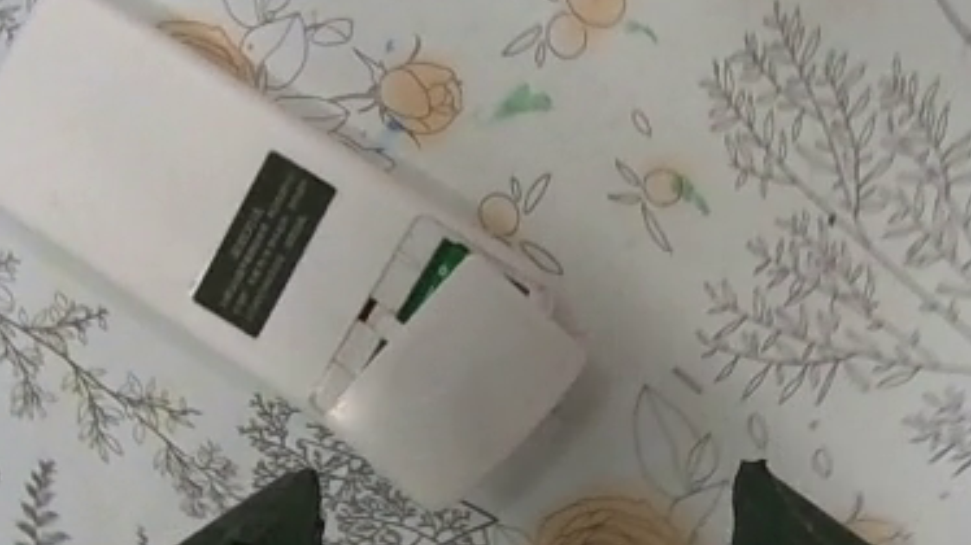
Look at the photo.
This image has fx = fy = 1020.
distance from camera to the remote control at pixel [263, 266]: 0.22 m.
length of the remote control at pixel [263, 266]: 0.14 m.
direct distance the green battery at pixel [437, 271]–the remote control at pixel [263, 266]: 0.04 m.
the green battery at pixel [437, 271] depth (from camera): 0.21 m.
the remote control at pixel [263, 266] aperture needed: 0.05 m.
